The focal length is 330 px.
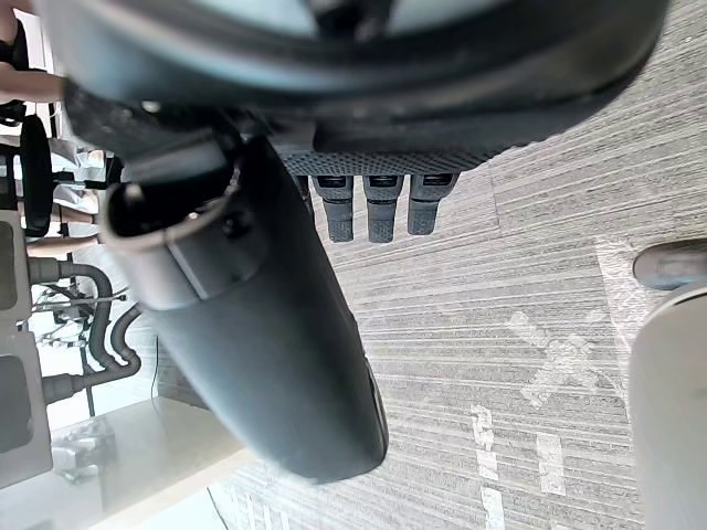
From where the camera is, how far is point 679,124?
446 millimetres

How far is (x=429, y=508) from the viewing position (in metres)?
0.763

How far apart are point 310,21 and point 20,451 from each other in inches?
45.66

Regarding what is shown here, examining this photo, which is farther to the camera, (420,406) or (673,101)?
(420,406)

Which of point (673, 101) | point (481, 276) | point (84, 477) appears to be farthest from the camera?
point (84, 477)

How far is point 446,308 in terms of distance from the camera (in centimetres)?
69.7

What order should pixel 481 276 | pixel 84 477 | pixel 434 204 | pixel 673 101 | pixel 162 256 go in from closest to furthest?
pixel 162 256
pixel 434 204
pixel 673 101
pixel 481 276
pixel 84 477

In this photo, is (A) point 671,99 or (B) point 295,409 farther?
(A) point 671,99

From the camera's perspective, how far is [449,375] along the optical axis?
0.707 m

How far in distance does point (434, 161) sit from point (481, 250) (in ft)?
1.954

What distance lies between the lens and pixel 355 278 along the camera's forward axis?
2.787 ft

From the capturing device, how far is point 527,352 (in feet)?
1.986

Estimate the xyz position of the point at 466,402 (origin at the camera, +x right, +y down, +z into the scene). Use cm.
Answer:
(21.8, 27.0, 68.8)

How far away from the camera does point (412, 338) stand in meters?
0.756

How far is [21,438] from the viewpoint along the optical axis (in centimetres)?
76.1

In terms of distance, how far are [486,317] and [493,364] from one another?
3.65 inches

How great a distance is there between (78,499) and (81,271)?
63.5cm

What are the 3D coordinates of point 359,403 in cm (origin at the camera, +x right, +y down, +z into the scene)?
(0.0, 2.9, 7.3)

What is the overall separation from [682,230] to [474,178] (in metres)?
0.312

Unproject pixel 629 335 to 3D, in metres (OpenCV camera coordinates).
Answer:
(0.410, 0.097, 0.508)

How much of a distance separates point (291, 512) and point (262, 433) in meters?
1.297

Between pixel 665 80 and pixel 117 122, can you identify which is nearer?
pixel 117 122

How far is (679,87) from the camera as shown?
44.1 cm
